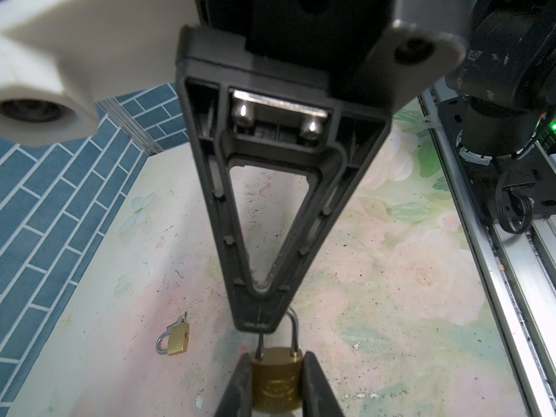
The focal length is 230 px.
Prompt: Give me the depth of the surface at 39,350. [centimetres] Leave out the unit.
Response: 44.8

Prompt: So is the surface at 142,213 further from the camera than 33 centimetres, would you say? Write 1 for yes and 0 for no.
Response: 1

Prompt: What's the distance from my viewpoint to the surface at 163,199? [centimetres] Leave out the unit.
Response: 55.6

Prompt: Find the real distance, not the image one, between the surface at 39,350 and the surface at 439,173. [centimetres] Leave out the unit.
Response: 77.5

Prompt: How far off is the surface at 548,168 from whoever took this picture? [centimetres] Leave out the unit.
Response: 25.0

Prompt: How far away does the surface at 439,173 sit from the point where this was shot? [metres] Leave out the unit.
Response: 0.311

